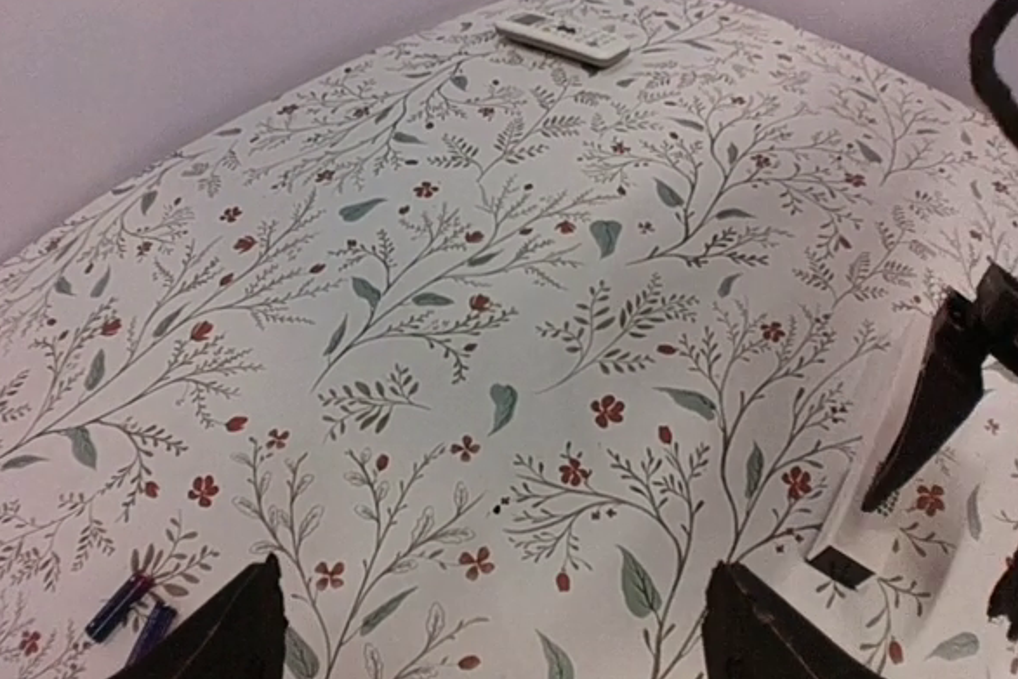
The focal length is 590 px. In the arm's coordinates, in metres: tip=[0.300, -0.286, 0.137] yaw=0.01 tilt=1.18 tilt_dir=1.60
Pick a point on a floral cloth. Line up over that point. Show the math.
Floral cloth: at (492, 332)
Where the gripper would land: (511, 676)
Error right in the picture ≈ -0.007 m
Error up in the picture ≈ 0.169 m
Picture right, in the arm's axes = (cos(yaw), sin(yaw)) = (cos(0.01), sin(0.01)) = (1.000, 0.010)
Picture up, in the arm's axes = (-sin(yaw), cos(yaw)) = (-0.010, 1.000)
Move = error right * picture right + error up * picture up = -0.007 * (1.000, 0.010) + 0.169 * (-0.010, 1.000) = (-0.009, 0.169) m
Goal = tip + move = (0.300, -0.286) + (-0.009, 0.169) = (0.291, -0.117) m
Distance to move = sqrt((-0.009)^2 + 0.169^2) = 0.169 m
Already lined up (within 0.02 m)? 0.169 >= 0.02, so no
